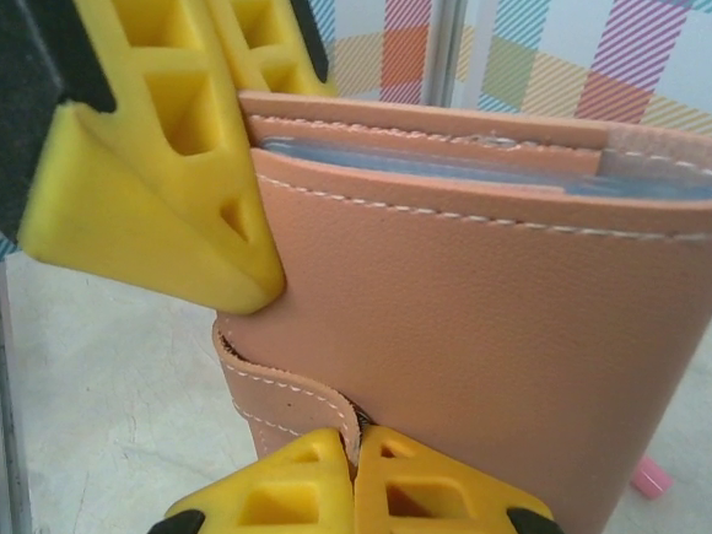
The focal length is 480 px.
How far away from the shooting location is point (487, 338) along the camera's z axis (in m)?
0.067

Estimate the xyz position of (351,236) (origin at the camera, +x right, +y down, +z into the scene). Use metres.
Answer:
(-0.001, -0.004, 0.066)

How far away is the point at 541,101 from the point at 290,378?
2.371ft

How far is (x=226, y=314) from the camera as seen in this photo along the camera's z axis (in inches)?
3.62

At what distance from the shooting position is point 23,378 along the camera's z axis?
17.26 inches

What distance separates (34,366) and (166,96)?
48.8cm

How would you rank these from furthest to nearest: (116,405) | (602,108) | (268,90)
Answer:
(602,108), (116,405), (268,90)

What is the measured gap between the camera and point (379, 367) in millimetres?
78

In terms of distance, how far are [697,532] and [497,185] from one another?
0.432 metres

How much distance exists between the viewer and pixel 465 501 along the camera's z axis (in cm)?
6.6

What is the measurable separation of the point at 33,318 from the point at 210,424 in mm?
243

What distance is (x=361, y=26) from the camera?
72.2 cm

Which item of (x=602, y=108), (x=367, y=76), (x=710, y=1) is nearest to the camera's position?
(x=710, y=1)

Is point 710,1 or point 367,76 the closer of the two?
point 710,1

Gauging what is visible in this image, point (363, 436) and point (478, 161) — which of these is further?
point (363, 436)

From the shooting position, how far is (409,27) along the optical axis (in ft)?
2.523

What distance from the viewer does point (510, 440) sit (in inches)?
2.98

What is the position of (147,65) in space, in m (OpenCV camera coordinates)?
(-0.027, -0.026, 0.062)

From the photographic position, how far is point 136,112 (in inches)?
2.38

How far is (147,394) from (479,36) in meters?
0.692

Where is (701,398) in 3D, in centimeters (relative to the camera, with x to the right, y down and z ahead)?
(32.0, 12.2, 44.6)

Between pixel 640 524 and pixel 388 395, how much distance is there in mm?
387
